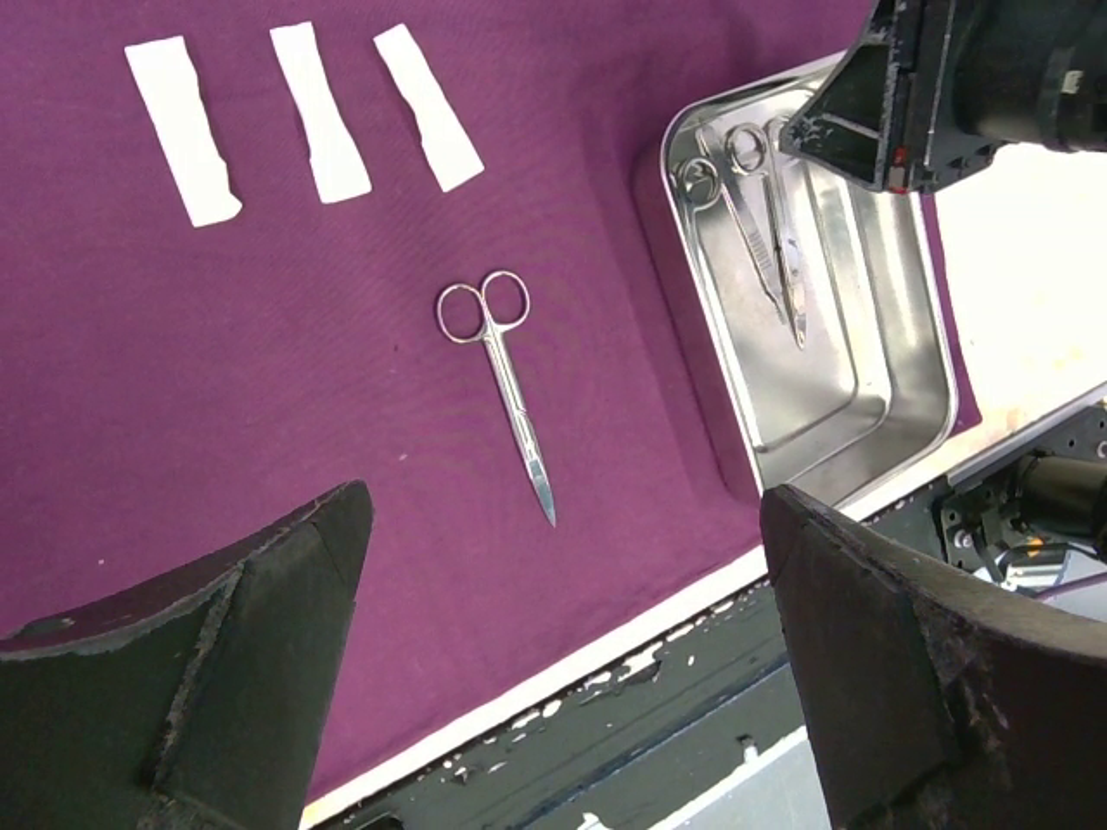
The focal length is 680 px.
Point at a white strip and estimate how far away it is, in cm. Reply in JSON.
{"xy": [163, 70], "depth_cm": 27.1}
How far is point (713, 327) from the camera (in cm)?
35.7
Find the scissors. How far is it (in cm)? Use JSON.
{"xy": [493, 329], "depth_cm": 34.3}
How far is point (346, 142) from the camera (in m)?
0.303
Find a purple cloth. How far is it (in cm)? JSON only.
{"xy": [198, 379], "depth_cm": 29.4}
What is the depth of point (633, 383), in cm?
38.0
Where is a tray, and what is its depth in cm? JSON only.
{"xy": [824, 415], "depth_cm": 43.9}
